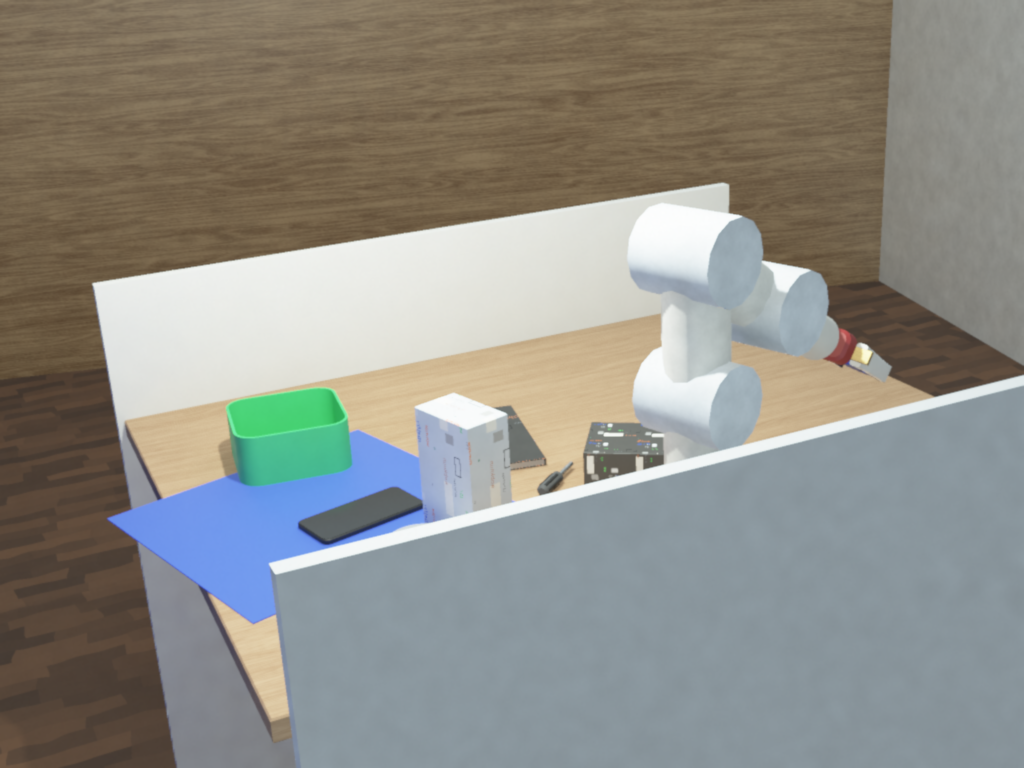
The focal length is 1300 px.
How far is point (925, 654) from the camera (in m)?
1.380
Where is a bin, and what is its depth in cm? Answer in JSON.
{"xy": [289, 447], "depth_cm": 176.0}
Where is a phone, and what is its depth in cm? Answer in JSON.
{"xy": [360, 515], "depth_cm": 164.9}
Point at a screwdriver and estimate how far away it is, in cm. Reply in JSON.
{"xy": [553, 480], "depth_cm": 170.4}
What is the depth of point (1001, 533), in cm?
137.1
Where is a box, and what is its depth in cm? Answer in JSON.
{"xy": [462, 457], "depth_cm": 150.9}
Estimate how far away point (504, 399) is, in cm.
202.3
